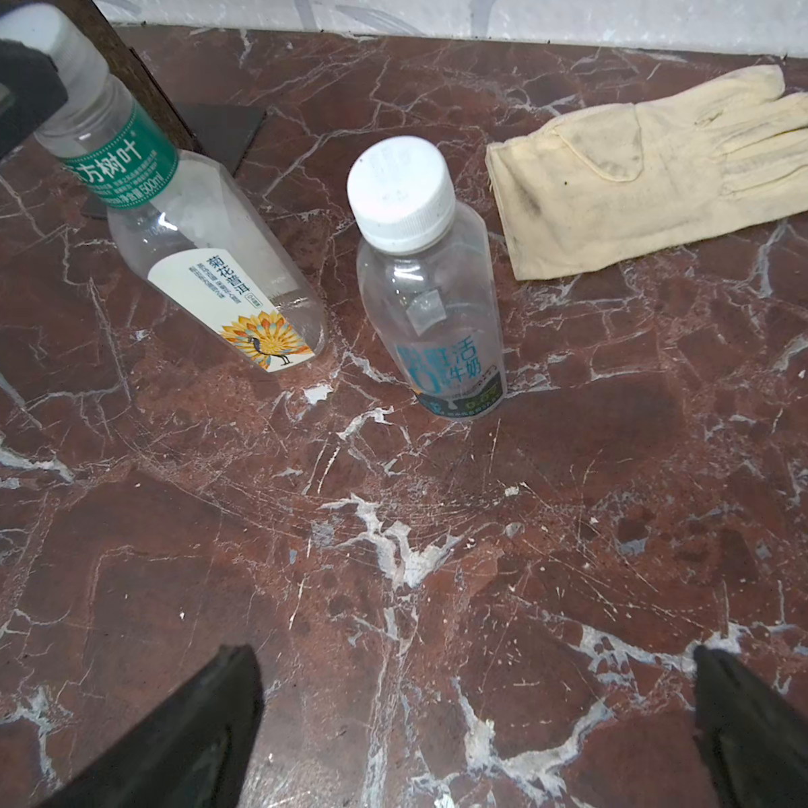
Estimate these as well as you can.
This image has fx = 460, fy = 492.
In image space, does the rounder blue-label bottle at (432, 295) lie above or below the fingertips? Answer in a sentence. In the picture, the rounder blue-label bottle at (432, 295) is above the fingertips.
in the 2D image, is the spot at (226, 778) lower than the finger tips Yes.
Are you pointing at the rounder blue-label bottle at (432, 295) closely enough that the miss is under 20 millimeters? no
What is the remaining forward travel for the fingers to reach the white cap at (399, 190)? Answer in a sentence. Measured along the approach axis, the fingertips are short of the white cap at (399, 190) by 122 millimeters.
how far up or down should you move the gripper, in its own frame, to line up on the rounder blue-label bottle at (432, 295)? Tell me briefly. It's 41 millimeters up in the gripper's frame.
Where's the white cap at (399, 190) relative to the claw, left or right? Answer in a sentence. In the photo, the white cap at (399, 190) is found to the left of the gripper.
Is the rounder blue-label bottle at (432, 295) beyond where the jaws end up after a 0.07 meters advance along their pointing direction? yes
